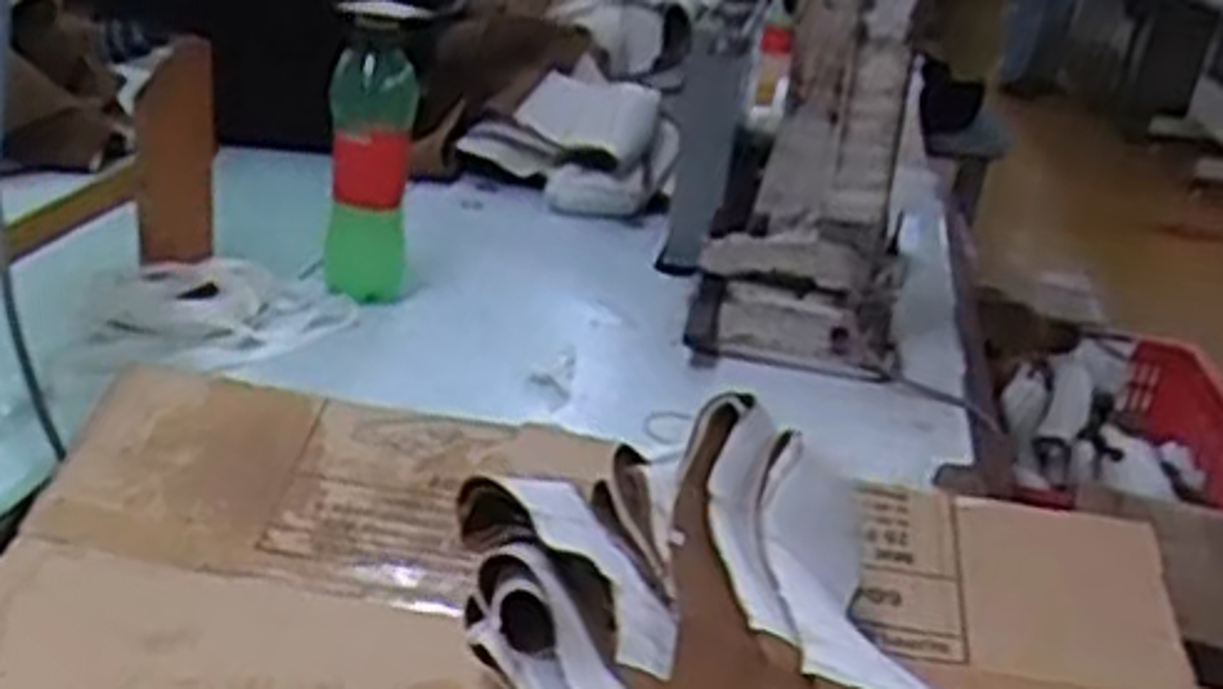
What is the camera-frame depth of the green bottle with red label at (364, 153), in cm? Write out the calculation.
Edges: (375, 35), (364, 302)
Real span across the line of sight: about 19.4 cm
Apparent span = sqrt((375 - 364)^2 + (302 - 35)^2) = 267 px
Focal length: about 1450 px
Distance from the camera = focal length * real span / apparent span = 1450 * 19.4 / 267 = 105.4 cm
